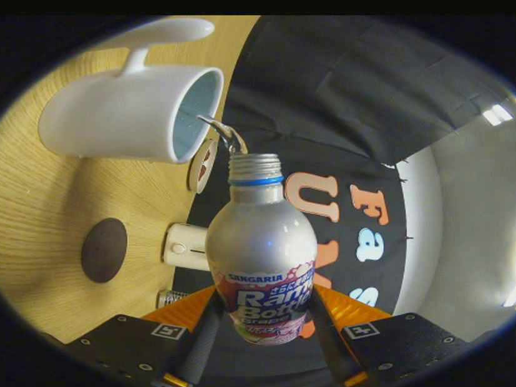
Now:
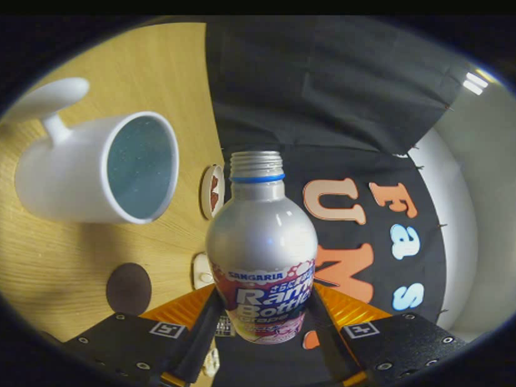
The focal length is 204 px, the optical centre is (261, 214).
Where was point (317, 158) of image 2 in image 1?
[308, 151]
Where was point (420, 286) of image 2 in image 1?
[375, 291]
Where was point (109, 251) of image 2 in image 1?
[98, 201]
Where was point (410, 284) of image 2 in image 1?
[366, 287]
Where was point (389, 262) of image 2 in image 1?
[351, 262]
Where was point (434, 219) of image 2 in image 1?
[403, 230]
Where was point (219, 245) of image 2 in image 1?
moved
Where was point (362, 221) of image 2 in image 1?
[335, 219]
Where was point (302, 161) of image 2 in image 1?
[292, 152]
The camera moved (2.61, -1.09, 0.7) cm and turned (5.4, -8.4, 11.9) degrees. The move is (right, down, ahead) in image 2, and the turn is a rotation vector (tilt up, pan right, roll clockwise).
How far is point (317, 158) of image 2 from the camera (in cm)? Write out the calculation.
In image 1: (308, 151)
Lens distortion: too large to triangulate
Depth ≈ 90.0 cm
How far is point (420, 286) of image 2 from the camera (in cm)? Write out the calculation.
In image 1: (375, 291)
Lens distortion: too large to triangulate
Depth ≈ 66.9 cm
